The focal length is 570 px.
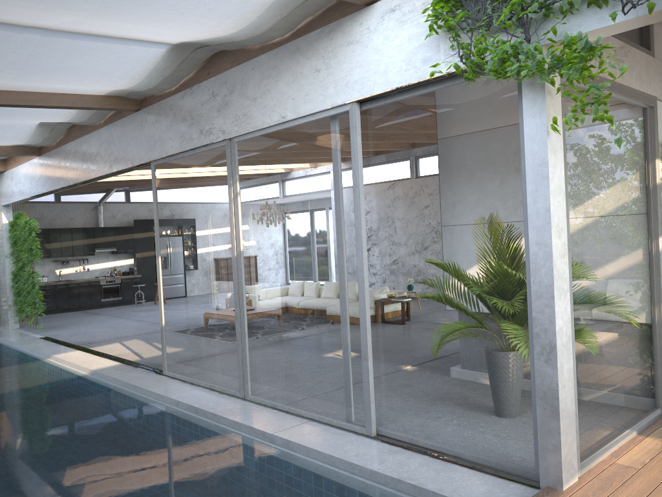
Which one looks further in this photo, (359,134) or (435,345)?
(359,134)

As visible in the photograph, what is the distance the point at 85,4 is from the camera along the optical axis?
4035 millimetres

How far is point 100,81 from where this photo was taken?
6238 millimetres

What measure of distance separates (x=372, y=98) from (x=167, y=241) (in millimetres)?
3625

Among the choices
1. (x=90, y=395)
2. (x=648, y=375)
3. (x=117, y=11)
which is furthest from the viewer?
(x=90, y=395)

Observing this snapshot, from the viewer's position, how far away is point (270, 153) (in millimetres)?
5489

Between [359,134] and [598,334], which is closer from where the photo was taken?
[598,334]

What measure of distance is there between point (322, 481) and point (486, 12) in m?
3.31

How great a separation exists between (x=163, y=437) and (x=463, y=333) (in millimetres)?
2875

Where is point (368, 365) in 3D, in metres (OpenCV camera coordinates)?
(0.31, 0.95, 4.66)

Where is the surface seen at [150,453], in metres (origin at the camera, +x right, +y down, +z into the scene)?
(-1.49, 1.70, 4.76)

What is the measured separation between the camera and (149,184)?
16958 mm

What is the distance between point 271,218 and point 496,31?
107 inches

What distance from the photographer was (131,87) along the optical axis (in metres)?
6.69

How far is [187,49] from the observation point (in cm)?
593

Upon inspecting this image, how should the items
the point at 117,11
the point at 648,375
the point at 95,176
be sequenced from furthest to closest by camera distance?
1. the point at 95,176
2. the point at 648,375
3. the point at 117,11

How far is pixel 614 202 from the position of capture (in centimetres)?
428

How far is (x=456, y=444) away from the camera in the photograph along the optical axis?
13.7 ft

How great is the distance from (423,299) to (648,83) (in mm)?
2569

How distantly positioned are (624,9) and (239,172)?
3796 millimetres

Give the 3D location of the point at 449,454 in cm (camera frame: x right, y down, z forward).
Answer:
(87, 151, 421)

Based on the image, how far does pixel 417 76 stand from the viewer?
4147 millimetres

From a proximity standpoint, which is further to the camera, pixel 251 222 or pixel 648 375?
pixel 251 222
